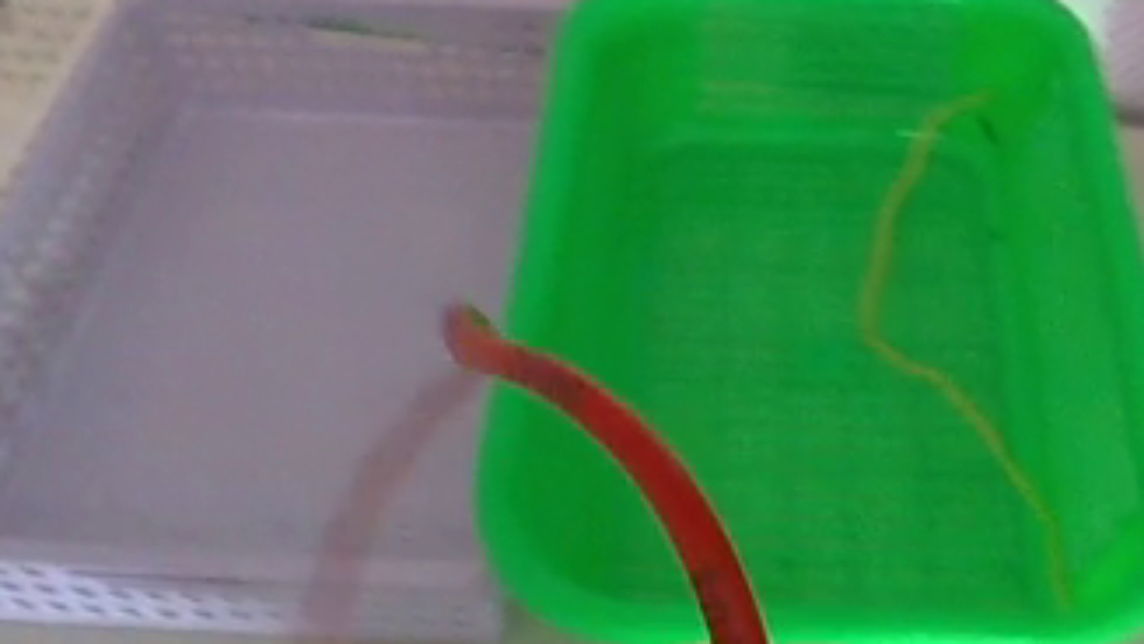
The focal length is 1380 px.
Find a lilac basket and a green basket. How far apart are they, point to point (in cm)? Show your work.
Lilac basket: at (180, 337), depth ≈ 66.4 cm
Green basket: at (739, 103), depth ≈ 75.3 cm
Offset across the image ≈ 29.7 cm
Depth offset = 75.3 - 66.4 = 8.9 cm
Total distance = √(offset across the image² + depth offset²) = √(29.7² + 8.9²) = 31.0 cm
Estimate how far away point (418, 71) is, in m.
0.75
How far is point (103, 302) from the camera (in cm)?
67.7
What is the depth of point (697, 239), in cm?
70.9
